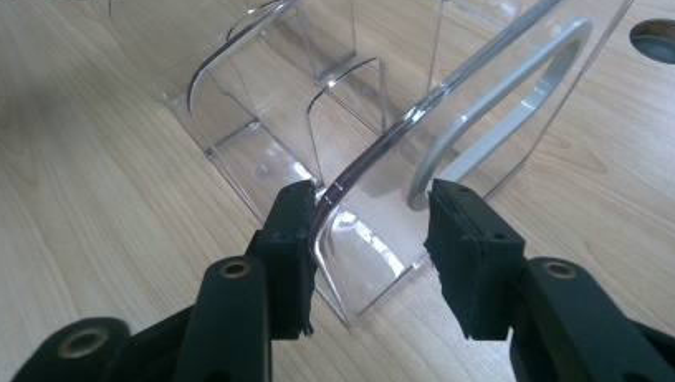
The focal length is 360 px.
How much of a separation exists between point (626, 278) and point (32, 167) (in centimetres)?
40.6

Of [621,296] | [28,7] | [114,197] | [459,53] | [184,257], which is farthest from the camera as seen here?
[28,7]

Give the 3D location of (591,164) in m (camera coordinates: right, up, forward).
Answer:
(0.160, 0.017, 0.222)

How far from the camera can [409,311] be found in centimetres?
19.5

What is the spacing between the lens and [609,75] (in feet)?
0.831

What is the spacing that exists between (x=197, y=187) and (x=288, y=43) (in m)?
0.147

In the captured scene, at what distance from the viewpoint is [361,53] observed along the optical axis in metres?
0.294

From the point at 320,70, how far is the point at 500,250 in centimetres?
25.0

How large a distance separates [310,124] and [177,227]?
11.5 cm

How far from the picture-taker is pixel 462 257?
0.260 ft

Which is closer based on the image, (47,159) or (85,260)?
(85,260)

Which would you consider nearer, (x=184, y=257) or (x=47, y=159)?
(x=184, y=257)

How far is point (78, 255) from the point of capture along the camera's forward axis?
237 millimetres

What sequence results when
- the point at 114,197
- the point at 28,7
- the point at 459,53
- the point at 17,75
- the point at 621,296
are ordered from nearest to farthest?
the point at 621,296 < the point at 114,197 < the point at 459,53 < the point at 17,75 < the point at 28,7

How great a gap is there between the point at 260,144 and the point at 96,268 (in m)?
0.133

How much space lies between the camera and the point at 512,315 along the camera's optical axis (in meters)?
0.073

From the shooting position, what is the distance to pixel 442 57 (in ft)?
0.928

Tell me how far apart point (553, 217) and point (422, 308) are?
0.313 feet

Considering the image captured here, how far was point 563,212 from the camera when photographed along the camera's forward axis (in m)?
0.210

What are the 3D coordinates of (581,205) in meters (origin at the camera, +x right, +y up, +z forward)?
(0.145, -0.009, 0.210)

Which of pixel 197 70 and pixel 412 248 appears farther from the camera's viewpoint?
pixel 197 70

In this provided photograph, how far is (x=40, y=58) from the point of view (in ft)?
1.137

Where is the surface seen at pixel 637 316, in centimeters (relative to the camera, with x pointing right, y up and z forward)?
(15.2, -6.4, 17.9)
